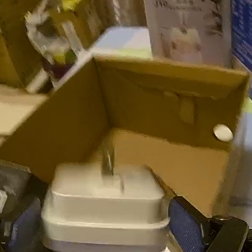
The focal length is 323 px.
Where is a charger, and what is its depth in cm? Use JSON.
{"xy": [105, 207], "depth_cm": 12.3}
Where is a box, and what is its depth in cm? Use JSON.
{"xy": [166, 87], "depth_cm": 39.8}
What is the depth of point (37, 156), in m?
0.369
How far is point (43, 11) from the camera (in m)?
1.176
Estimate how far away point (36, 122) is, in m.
0.358
